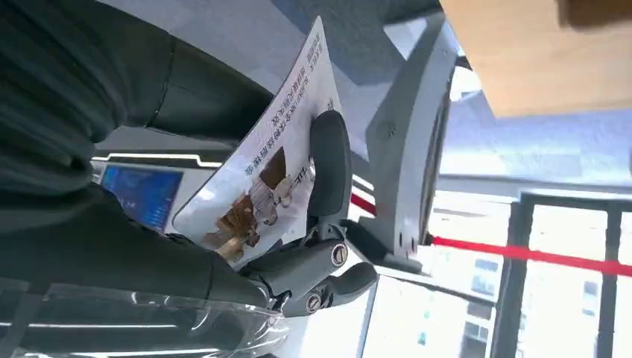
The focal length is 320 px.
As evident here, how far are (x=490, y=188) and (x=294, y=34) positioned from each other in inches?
93.82

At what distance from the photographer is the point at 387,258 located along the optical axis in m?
1.076

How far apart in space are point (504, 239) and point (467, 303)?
0.686m

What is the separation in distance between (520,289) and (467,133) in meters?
1.525

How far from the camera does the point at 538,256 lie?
1.186 meters

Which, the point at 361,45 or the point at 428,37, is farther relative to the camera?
the point at 361,45

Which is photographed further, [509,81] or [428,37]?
[428,37]

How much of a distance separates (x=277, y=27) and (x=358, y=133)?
4.303 ft

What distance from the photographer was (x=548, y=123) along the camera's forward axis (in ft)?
6.236

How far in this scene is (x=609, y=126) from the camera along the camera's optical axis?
5.872 feet

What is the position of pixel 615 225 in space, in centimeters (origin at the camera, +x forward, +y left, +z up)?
(259.9, -243.7, -36.1)

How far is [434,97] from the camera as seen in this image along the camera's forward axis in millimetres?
1341

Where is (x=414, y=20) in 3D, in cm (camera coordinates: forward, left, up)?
(136.4, -41.8, 68.5)

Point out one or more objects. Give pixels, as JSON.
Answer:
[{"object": "card", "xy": [264, 168]}]

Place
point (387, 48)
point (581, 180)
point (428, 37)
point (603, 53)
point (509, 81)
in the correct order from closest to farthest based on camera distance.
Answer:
1. point (603, 53)
2. point (509, 81)
3. point (428, 37)
4. point (387, 48)
5. point (581, 180)

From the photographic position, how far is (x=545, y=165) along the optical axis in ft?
8.171

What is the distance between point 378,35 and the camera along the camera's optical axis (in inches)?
61.71

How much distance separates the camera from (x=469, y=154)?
8.601ft
